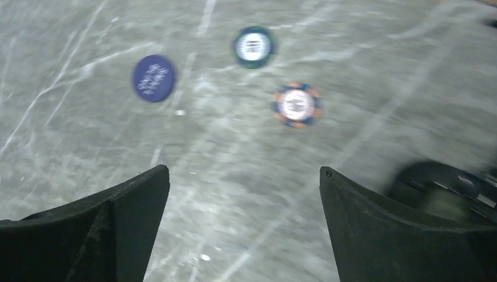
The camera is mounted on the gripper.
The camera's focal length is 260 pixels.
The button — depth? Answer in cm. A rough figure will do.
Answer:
about 26 cm
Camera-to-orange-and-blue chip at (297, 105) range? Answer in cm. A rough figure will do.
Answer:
about 23 cm
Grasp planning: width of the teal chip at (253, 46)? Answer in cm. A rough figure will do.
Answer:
about 4 cm
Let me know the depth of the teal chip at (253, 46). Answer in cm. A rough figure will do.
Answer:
about 24 cm
